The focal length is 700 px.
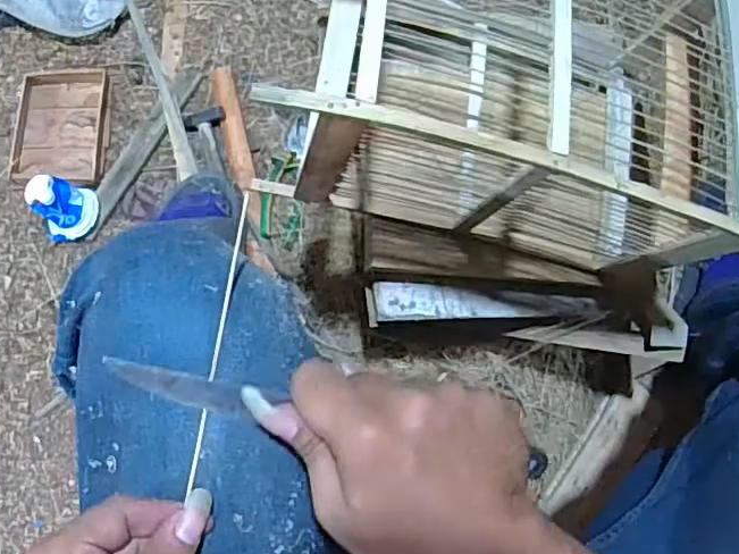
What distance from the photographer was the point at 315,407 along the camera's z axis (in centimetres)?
30.2

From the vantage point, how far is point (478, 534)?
0.291 meters

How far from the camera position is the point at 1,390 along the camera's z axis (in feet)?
2.551

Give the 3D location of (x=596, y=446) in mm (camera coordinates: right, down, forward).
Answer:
(286, 191, 813)

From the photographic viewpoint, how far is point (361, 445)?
11.17 inches

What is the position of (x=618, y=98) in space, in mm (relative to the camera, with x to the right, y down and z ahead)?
(253, -181, 651)

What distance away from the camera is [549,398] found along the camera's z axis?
2.695 ft

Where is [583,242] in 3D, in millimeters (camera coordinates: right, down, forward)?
(198, -37, 627)

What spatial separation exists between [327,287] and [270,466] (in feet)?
1.586

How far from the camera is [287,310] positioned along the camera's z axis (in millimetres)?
360

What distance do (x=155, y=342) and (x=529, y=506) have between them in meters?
0.194

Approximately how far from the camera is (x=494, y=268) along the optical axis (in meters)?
0.624

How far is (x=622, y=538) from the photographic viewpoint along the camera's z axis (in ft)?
1.512

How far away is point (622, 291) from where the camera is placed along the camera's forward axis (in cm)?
68.4
